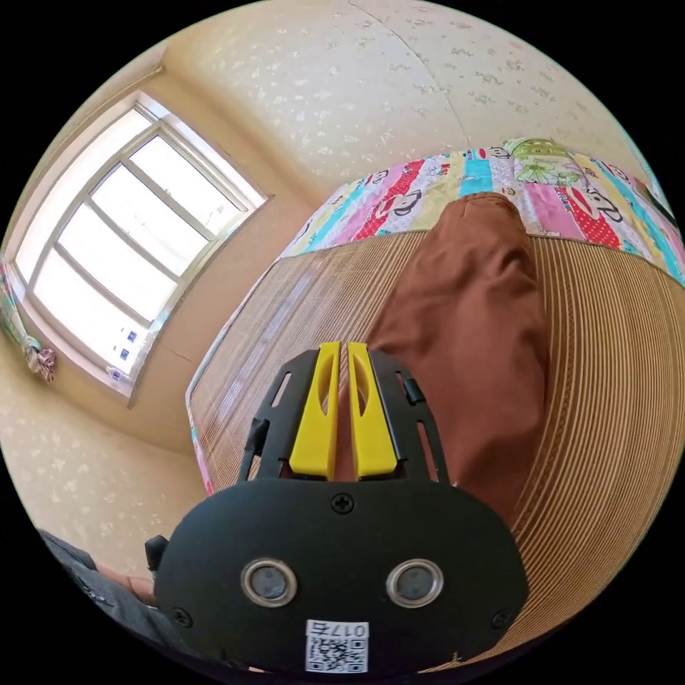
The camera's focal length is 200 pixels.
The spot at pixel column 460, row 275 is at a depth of 29 cm.
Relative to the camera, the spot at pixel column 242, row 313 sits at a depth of 81 cm.
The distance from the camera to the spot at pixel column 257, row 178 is 99 cm.
